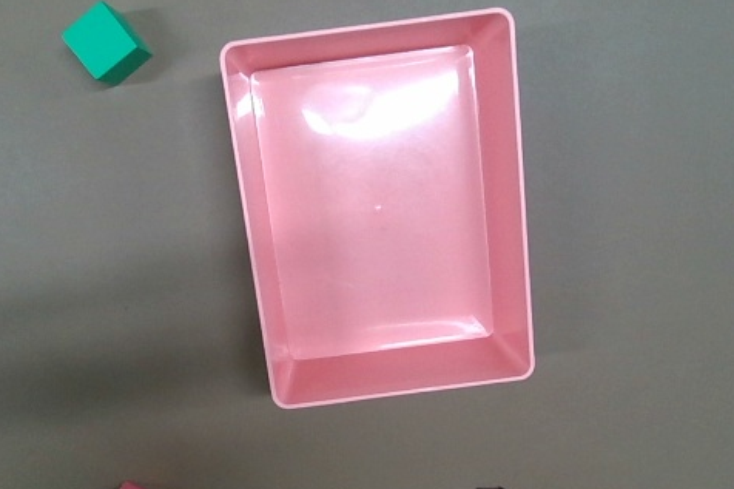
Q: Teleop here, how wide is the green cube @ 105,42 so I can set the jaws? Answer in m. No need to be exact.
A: Looks like 0.05 m.
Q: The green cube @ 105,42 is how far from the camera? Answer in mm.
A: 525 mm from the camera.
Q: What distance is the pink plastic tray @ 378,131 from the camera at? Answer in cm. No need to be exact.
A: It's 59 cm away.
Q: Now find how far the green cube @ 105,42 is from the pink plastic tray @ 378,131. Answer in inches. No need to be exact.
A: Close to 10 in.
